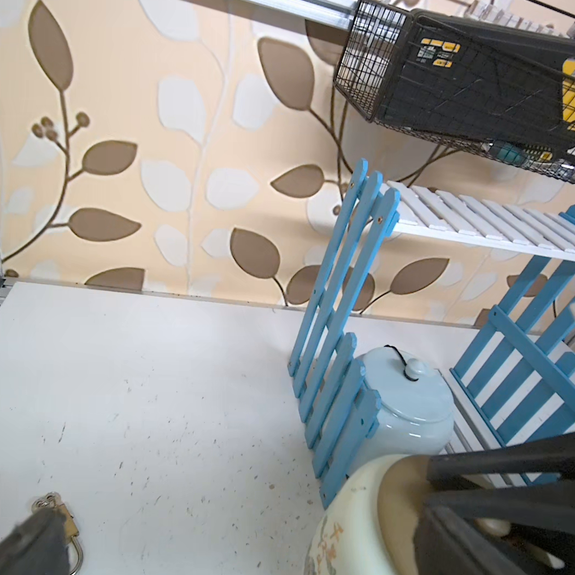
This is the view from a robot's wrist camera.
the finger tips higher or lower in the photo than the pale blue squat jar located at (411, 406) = Lower
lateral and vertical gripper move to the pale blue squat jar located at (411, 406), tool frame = Right: 16.4 cm, then down: 14.7 cm
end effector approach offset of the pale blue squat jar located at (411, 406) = 22.3 cm
